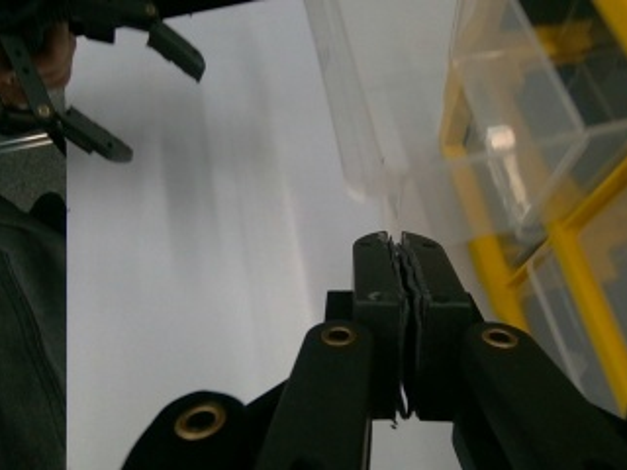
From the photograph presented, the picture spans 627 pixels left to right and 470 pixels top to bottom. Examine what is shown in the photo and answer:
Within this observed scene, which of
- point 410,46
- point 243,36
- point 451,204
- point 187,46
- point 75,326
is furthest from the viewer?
point 243,36

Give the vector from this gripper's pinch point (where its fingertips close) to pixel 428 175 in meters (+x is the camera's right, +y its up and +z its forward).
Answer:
(0.020, 0.027, 0.030)

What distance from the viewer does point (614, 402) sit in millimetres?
178

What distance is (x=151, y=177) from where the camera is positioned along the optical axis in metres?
0.39

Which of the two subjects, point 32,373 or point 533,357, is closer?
point 533,357

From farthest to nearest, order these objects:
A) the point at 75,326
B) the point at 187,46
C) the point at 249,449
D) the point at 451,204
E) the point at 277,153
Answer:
the point at 277,153, the point at 75,326, the point at 187,46, the point at 451,204, the point at 249,449

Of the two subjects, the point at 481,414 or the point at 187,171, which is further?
the point at 187,171

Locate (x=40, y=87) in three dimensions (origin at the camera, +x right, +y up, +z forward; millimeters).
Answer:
(-153, 83, 252)

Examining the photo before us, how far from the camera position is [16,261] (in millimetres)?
376

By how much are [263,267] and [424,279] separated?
270mm

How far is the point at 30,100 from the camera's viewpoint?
0.25 meters

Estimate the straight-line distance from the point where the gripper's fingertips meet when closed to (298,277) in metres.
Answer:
0.23

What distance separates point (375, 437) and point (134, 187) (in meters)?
0.29

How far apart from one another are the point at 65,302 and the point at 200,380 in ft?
0.47

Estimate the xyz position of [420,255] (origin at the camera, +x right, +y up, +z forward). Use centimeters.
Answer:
(2.4, -0.5, 9.2)

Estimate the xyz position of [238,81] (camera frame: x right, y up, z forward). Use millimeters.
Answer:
(-73, 151, 426)

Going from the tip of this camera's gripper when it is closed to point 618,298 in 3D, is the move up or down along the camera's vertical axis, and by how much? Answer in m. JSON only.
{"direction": "down", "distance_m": 0.021}

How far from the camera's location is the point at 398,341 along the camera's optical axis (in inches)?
2.95

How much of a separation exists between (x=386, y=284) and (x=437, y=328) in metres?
0.01

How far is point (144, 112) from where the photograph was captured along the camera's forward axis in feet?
1.38

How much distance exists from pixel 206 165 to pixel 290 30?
6.97 inches

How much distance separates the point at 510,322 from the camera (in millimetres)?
275

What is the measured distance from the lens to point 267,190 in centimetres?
37.1

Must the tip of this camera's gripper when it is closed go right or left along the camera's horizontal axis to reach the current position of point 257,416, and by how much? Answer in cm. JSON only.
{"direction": "left", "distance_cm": 2.6}

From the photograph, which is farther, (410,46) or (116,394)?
(116,394)

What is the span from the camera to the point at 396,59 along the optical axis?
246 mm

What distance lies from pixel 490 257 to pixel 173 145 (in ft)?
0.96
